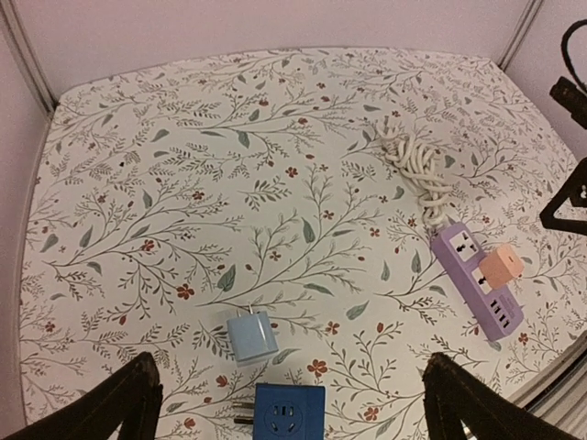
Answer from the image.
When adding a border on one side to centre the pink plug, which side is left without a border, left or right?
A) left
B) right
A)
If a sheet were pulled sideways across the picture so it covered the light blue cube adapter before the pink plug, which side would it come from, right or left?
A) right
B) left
B)
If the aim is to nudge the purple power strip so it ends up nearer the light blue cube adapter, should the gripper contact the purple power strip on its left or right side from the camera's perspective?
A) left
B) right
B)
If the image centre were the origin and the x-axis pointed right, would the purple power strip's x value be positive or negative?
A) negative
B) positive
B)
